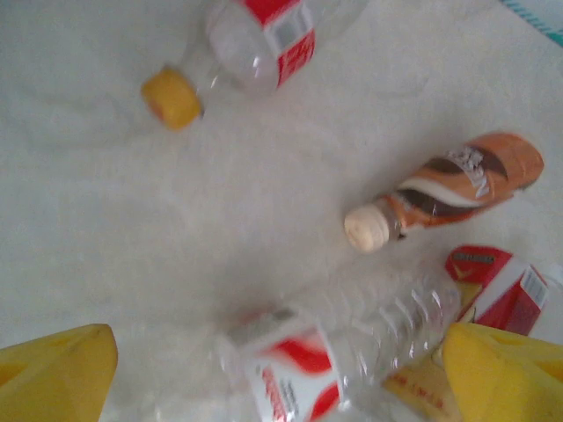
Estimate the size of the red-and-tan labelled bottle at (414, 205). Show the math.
Actual size ≈ 16.2 cm
Edges: (347, 237), (534, 148)
Size in pixels = √((534 − 347)² + (237 − 148)²) = 207 px
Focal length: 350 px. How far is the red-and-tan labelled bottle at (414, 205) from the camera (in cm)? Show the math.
Distance from the camera = focal length × actual size ÷ size in pixels = 350 × 16.2 ÷ 207 = 27.4 cm
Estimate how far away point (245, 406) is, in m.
0.176
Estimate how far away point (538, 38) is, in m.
0.380
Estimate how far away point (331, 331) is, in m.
0.193
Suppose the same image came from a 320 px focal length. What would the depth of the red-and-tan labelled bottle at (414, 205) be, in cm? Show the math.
Distance from the camera = focal length × actual size ÷ size in pixels = 320 × 16.2 ÷ 207 = 25.0 cm
